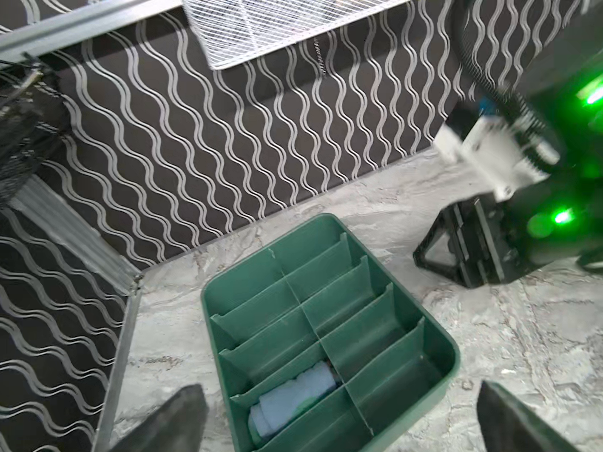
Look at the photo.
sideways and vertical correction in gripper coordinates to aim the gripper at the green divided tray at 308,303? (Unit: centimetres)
left: 4.5 cm, down: 17.1 cm
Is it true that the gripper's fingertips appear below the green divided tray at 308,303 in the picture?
yes
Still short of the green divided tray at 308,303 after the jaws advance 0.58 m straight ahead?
no
